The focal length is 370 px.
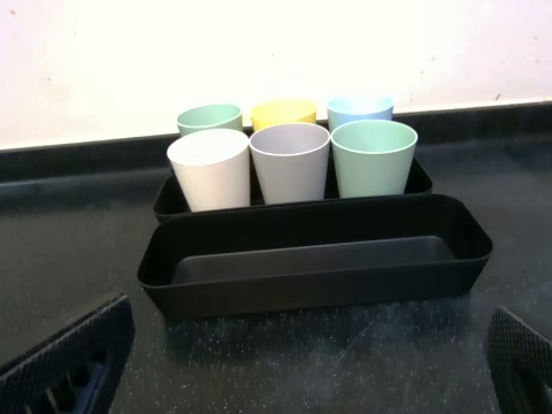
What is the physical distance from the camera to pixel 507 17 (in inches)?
16.54

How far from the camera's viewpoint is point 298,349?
25.5 cm

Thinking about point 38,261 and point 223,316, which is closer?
point 223,316

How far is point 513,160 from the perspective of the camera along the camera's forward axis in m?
0.440

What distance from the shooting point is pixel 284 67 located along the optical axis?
1.497ft

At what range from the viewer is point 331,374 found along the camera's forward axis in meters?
0.236

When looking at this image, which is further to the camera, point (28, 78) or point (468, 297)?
point (28, 78)

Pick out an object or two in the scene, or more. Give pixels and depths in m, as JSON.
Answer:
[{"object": "empty black tray", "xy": [315, 282], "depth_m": 0.265}, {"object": "wall", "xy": [275, 58], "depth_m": 0.452}]

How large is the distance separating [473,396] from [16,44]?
1.883 ft

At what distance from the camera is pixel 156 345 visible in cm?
27.1

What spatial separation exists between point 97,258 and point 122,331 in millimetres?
303

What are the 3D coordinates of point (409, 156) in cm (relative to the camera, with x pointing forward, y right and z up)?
(32.7, 11.9, 4.4)

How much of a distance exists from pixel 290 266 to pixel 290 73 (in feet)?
0.829

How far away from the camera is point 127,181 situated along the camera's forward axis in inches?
19.54

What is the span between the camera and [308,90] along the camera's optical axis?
0.468 meters

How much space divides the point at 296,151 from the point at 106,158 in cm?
27.4

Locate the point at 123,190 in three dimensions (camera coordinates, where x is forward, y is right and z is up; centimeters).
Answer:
(47.7, -19.2, 2.1)

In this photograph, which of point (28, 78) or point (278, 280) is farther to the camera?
point (28, 78)
